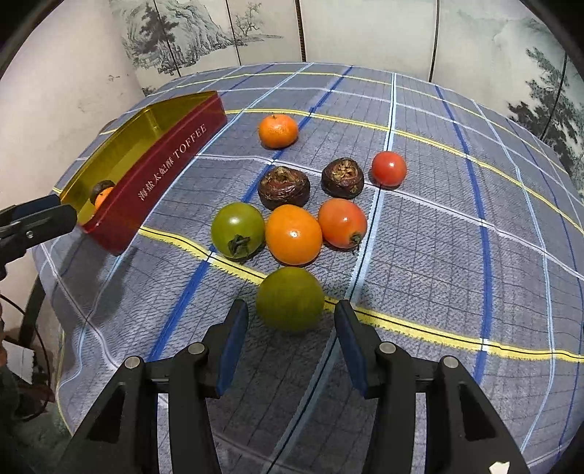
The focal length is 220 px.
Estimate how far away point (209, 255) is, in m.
0.161
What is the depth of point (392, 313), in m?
0.125
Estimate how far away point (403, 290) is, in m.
0.131
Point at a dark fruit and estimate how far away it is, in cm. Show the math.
Position in the image: (284, 185)
Endpoints: (258, 190), (309, 184)
Span in the image = sqrt((309 - 258)**2 + (190 - 184)**2) = 51 px
Actual span ~ 4.0 cm
Depth = focal length * actual span / span in the image = 220 * 4.0 / 51 = 17.3 cm
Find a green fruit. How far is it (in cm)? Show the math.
Position in the image: (291, 296)
Endpoints: (257, 292), (323, 305)
Span in the image = sqrt((323 - 257)**2 + (305 - 292)**2) = 67 px
Actual span ~ 3.5 cm
Depth = focal length * actual span / span in the image = 220 * 3.5 / 67 = 11.5 cm
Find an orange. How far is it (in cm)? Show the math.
Position in the image: (292, 232)
Endpoints: (265, 234), (322, 234)
Span in the image = 322 - 265 = 57 px
Actual span ~ 3.4 cm
Depth = focal length * actual span / span in the image = 220 * 3.4 / 57 = 13.1 cm
